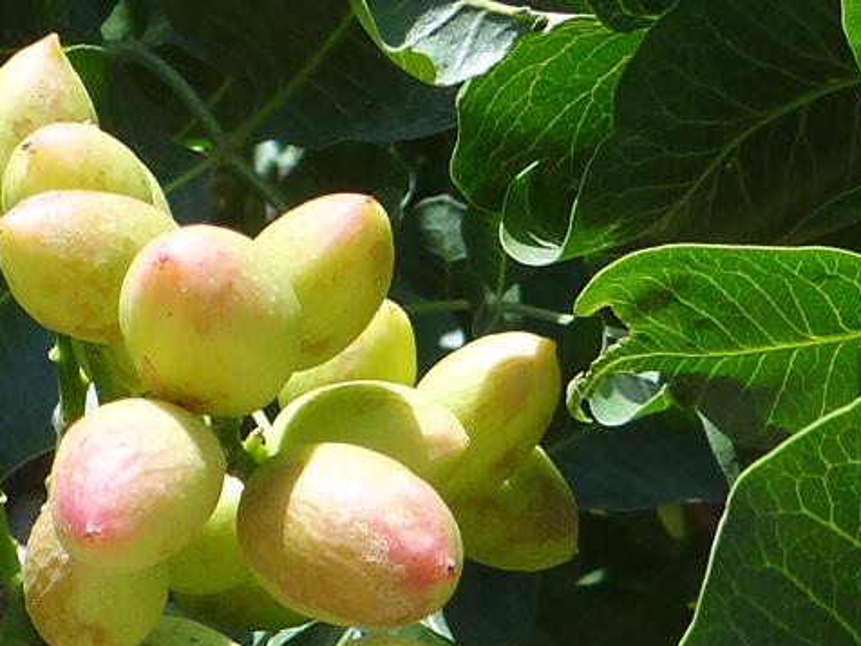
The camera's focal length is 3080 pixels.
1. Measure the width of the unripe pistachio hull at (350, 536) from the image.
It's about 2 cm across.
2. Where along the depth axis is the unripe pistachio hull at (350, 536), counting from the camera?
About 30 cm from the camera.
